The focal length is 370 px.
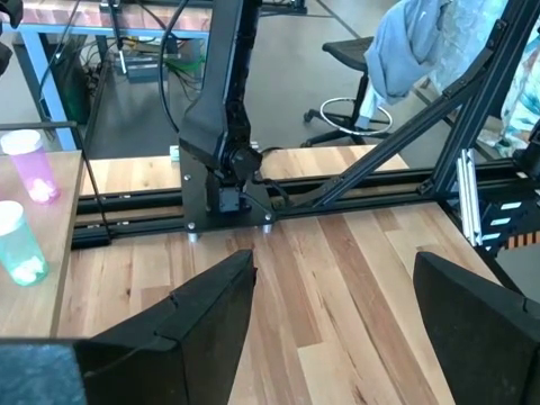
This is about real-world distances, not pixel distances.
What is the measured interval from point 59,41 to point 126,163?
1.11 meters

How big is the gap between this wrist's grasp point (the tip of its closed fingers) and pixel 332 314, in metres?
0.36

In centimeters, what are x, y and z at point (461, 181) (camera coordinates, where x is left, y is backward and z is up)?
(-30.9, -55.7, 3.4)

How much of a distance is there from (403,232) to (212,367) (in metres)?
0.54

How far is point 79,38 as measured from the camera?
220.1 cm

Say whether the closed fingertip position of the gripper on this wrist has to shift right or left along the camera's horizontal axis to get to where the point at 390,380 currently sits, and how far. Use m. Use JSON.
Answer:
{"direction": "right", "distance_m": 0.111}

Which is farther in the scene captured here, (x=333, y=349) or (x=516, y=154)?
(x=516, y=154)

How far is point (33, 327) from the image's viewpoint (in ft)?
0.85

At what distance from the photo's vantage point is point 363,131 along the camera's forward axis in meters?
2.14

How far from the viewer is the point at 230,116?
1.454ft

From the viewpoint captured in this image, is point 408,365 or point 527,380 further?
point 408,365

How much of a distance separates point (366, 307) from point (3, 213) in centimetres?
37.6

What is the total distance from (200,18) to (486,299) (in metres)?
1.49

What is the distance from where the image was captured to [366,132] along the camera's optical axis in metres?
2.14

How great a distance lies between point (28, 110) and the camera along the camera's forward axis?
7.611 feet

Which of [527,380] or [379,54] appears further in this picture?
[379,54]

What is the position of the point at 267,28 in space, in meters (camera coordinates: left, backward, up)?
(0.020, -3.510, 1.664)

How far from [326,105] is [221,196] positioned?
81.43 inches

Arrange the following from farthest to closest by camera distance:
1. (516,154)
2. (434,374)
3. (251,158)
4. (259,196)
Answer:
1. (516,154)
2. (259,196)
3. (251,158)
4. (434,374)

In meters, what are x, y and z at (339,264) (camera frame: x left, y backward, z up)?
(-0.097, -0.502, -0.087)

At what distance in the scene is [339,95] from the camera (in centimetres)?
258.4

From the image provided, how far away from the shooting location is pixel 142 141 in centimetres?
205.8

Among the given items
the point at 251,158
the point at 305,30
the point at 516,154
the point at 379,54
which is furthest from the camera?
the point at 305,30

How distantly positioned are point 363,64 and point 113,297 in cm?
179.6

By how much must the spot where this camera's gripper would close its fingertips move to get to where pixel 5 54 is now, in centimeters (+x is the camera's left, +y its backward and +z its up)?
(21.9, -18.7, 13.1)

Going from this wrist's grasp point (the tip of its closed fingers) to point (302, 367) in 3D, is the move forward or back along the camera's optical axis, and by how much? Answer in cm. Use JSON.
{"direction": "forward", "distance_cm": 28.5}

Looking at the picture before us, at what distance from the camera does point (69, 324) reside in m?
0.42
